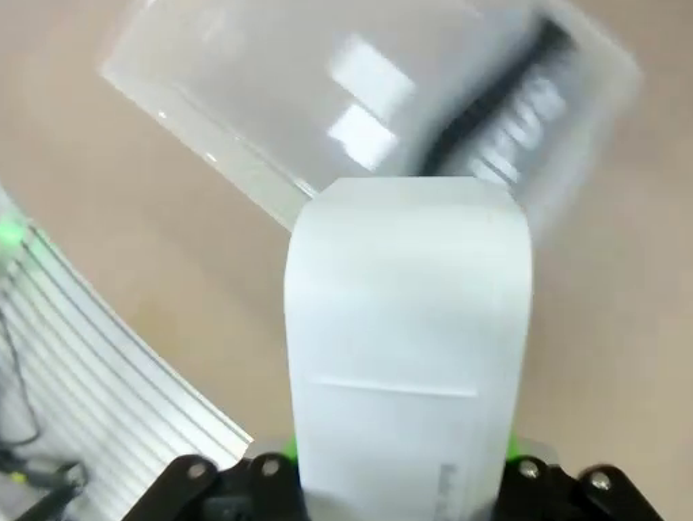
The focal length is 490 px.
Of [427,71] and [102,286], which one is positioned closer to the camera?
[427,71]

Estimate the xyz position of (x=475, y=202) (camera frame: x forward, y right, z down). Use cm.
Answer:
(9.0, 2.4, -1.1)

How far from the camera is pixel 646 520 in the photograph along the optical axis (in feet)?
0.246

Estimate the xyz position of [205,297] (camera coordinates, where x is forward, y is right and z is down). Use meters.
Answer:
(0.385, -0.114, 0.030)

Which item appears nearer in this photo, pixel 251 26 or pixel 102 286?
pixel 251 26

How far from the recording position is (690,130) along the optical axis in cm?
30.1

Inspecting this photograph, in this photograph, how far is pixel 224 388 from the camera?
1.288 feet

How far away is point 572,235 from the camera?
32.8cm

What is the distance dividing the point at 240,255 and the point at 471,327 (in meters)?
0.309

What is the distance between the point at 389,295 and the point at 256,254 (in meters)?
0.297

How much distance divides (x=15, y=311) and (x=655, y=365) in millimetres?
772

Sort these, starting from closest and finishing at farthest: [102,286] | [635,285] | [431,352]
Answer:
1. [431,352]
2. [635,285]
3. [102,286]

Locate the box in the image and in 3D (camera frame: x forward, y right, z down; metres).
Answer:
(410, 345), at (0.087, 0.011, 0.015)

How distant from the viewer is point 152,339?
40.0 centimetres

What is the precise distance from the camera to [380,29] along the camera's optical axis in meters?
0.335

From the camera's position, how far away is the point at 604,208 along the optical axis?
32.2 centimetres

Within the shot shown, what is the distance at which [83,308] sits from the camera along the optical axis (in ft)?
1.890

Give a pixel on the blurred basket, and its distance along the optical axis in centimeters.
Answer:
(201, 73), 36.3 centimeters

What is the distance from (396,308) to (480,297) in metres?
0.015
